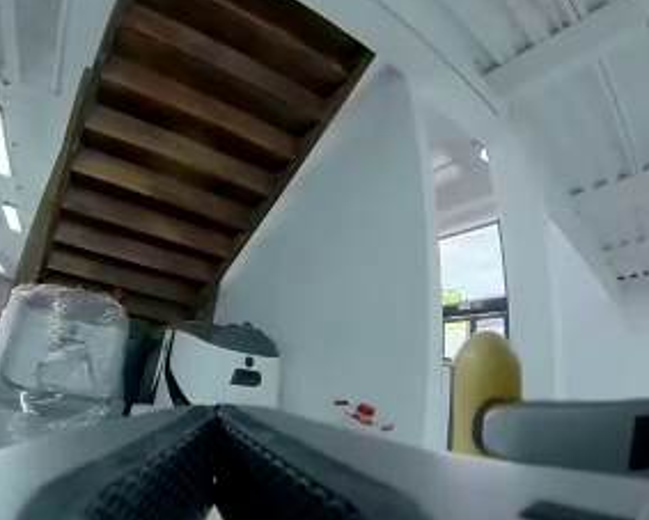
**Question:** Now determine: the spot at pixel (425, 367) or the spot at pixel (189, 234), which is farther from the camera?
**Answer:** spot at pixel (189, 234)

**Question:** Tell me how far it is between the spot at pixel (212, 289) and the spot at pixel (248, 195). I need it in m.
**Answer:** 0.78

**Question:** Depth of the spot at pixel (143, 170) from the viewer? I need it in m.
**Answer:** 1.75

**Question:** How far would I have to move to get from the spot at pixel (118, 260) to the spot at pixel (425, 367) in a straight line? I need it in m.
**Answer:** 1.90

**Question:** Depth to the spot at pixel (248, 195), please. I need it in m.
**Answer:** 2.15

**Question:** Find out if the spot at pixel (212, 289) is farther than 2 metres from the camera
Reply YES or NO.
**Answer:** YES

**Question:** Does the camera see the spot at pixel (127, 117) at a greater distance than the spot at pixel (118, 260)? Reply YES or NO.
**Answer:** NO

